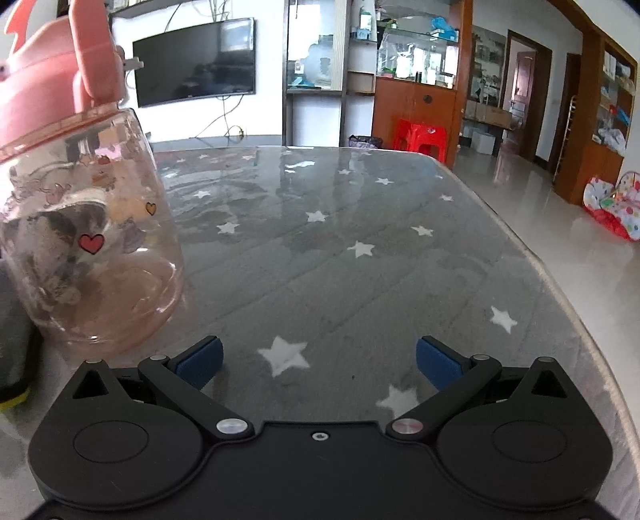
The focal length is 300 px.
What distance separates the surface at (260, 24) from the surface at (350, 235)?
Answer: 92.2 inches
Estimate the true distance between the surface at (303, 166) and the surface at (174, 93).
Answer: 89.6 inches
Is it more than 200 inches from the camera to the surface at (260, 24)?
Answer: no
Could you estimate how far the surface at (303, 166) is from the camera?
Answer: 17.6 inches
